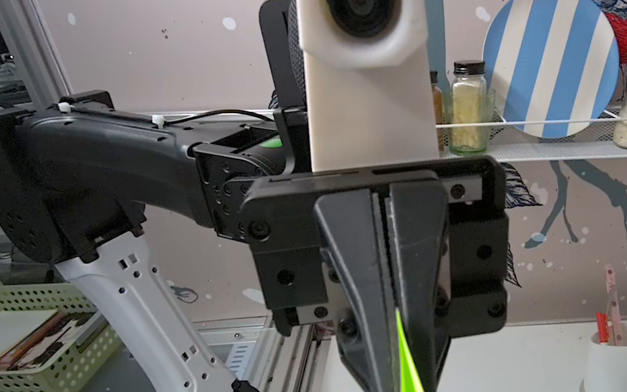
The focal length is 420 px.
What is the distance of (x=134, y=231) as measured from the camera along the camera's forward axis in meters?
0.463

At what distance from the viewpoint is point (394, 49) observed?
0.125m

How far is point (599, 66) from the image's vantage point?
0.548m

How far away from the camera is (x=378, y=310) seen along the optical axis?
11.3cm

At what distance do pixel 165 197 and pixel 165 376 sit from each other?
0.225 m

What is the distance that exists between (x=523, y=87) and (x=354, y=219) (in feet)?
1.799

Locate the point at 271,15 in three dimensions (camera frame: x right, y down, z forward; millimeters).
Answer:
(-17, -84, 238)

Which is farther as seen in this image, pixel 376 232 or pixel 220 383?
pixel 220 383

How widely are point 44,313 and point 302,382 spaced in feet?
1.749

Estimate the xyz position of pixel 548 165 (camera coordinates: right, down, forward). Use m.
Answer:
(0.396, -0.053, 0.651)

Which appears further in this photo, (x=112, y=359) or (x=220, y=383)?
(x=112, y=359)

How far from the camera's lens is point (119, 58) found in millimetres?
719

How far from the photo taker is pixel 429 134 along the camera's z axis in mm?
157

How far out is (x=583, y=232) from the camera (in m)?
0.676

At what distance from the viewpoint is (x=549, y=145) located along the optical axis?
1.878 feet

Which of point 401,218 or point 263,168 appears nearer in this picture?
point 401,218

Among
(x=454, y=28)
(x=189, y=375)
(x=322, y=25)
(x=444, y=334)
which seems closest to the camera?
(x=322, y=25)

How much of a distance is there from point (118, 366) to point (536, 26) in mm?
843

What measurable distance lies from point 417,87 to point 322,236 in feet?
0.193

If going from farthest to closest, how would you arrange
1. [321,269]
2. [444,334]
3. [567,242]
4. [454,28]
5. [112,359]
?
[112,359], [567,242], [454,28], [321,269], [444,334]

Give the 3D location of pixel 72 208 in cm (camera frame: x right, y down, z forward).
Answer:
(-19.2, 1.4, 41.9)

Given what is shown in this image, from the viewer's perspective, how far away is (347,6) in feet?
0.410

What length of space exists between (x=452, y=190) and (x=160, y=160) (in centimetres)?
21.7
